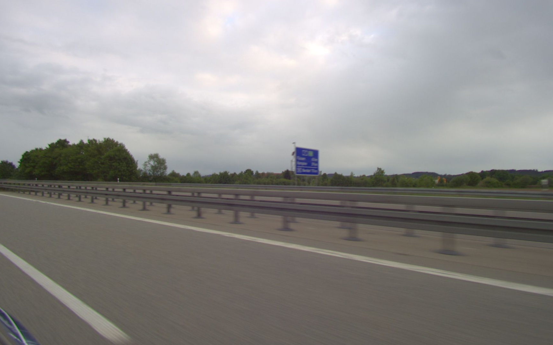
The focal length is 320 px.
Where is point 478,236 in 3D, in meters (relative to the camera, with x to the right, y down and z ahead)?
(3.48, 1.06, 5.58)

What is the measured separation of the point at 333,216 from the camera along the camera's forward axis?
7478 mm

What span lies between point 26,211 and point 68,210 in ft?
6.08

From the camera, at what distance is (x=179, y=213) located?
46.3 feet

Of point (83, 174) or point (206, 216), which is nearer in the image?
point (206, 216)

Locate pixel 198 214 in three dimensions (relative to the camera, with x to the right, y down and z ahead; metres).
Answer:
(-3.30, 1.75, 13.53)

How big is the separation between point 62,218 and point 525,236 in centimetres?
1339

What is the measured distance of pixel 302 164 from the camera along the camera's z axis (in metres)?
29.8

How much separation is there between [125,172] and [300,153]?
151ft

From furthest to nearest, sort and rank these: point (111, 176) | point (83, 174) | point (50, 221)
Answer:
point (83, 174) → point (111, 176) → point (50, 221)

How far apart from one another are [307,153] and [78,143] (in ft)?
222

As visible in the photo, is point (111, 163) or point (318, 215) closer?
point (318, 215)

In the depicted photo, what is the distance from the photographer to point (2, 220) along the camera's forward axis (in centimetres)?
1108

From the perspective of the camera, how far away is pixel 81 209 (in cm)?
1460

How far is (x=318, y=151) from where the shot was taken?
31803 millimetres

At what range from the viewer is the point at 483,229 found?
219 inches

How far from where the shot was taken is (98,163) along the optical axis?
68.4 metres

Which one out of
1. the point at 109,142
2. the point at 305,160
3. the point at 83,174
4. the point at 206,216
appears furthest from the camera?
the point at 83,174

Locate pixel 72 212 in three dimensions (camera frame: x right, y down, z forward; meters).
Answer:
(-8.73, 1.67, 13.53)

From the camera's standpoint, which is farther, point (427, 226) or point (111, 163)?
point (111, 163)

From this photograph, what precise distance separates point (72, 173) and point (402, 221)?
3441 inches

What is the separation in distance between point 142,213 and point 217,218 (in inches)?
143

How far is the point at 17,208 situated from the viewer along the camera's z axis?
50.1 feet
